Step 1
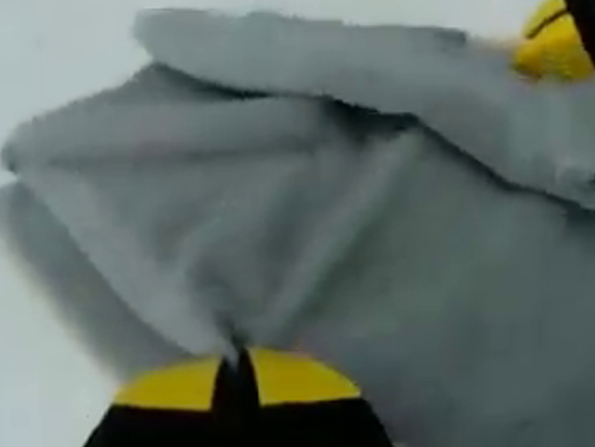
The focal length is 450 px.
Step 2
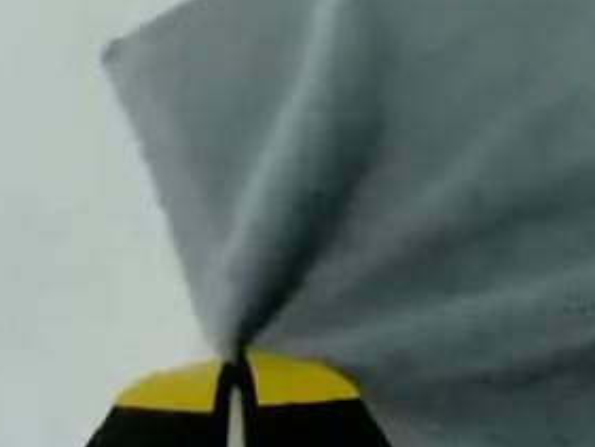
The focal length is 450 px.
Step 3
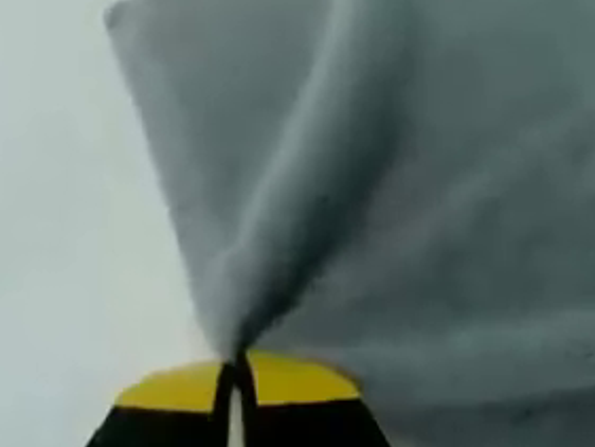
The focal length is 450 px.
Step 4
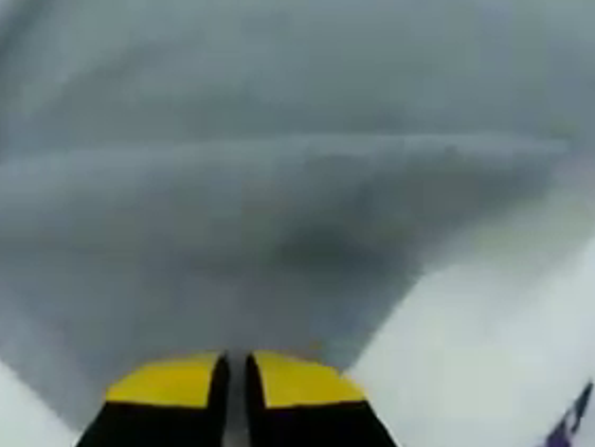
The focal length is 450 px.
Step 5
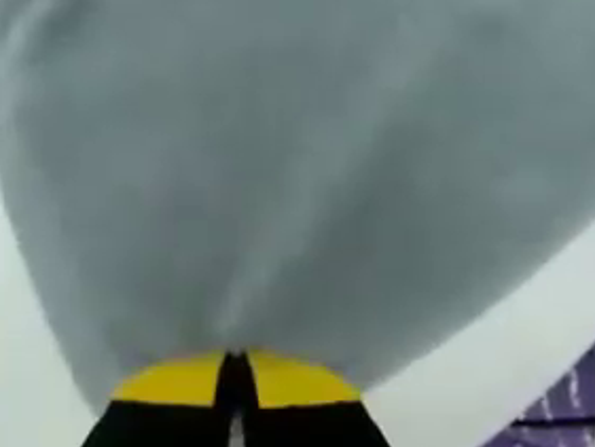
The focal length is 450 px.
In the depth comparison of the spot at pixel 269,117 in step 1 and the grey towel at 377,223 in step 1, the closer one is the grey towel at 377,223 in step 1.
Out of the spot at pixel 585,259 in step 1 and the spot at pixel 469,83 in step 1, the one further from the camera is the spot at pixel 469,83 in step 1.
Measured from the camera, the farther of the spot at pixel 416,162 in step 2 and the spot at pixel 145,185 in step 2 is the spot at pixel 145,185 in step 2.
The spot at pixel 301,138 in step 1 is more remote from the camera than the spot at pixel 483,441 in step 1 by 68mm.
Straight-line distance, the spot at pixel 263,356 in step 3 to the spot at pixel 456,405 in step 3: 60mm.
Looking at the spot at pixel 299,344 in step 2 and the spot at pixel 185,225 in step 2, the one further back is the spot at pixel 185,225 in step 2.
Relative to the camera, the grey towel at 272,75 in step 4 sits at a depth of 178mm.
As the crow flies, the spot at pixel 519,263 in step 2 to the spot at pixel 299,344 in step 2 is 74mm.
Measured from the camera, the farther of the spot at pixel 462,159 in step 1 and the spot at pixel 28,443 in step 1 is the spot at pixel 462,159 in step 1.
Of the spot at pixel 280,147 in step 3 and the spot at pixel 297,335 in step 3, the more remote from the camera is the spot at pixel 280,147 in step 3.
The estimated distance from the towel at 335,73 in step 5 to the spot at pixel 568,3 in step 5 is 145mm.
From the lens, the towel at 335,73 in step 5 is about 157mm away.
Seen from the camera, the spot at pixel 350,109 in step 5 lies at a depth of 155mm.
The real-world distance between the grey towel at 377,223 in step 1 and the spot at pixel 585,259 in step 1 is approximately 79mm.
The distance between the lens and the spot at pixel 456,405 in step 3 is 121mm.
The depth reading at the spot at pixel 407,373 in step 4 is 140mm.
